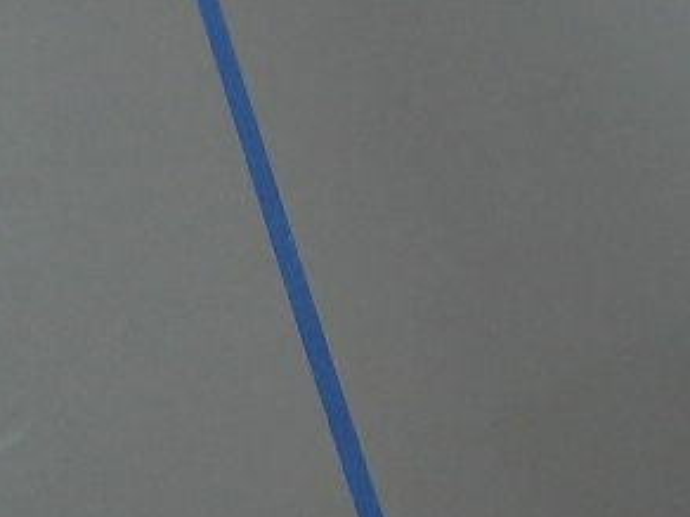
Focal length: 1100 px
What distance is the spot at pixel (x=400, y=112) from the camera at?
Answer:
50.2 cm
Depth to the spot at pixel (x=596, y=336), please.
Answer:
45.9 cm
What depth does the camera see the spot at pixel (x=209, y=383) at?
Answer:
48.4 cm
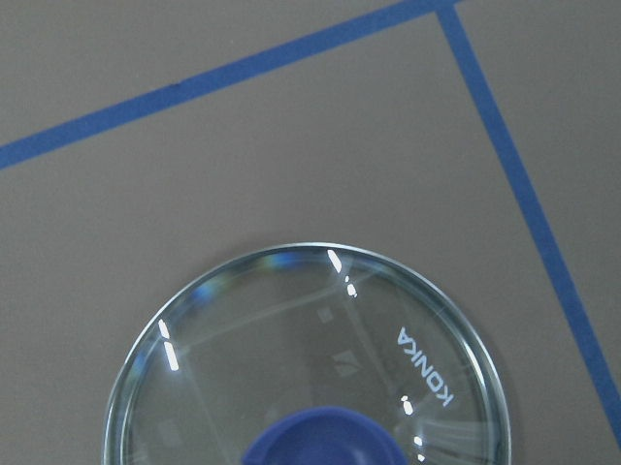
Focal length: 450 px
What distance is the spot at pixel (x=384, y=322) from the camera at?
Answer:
20.7 cm
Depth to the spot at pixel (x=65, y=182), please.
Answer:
20.3 cm
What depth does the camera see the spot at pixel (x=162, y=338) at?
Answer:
20.0 cm
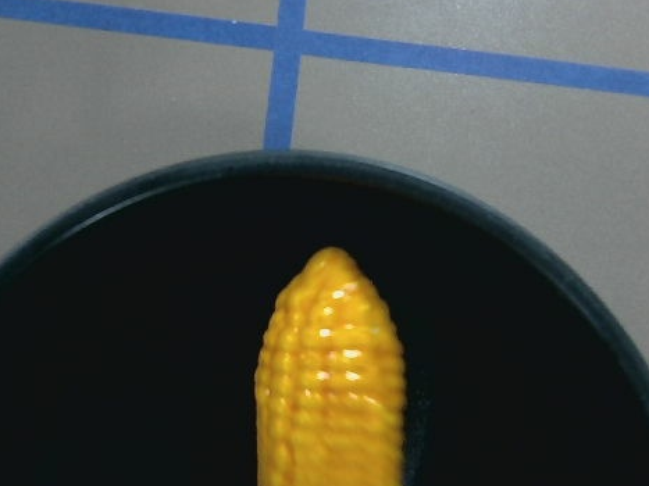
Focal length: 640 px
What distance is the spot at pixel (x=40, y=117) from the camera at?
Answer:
22.2 cm
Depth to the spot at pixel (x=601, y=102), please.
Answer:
24.9 cm
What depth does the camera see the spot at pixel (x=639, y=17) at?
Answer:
25.6 cm
